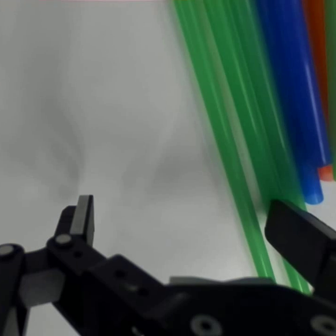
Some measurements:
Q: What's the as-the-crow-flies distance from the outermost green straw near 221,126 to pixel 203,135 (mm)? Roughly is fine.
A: 9 mm
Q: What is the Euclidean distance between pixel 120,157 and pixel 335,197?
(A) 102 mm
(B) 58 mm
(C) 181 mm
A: A
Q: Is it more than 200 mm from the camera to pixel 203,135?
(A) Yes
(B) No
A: B
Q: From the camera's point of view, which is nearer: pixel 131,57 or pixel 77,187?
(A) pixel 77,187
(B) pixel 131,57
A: B
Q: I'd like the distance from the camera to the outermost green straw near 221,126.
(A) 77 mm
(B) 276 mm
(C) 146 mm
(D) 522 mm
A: C
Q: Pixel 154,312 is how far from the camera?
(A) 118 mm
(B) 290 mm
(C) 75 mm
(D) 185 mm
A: C
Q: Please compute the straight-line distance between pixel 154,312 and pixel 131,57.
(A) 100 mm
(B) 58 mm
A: A
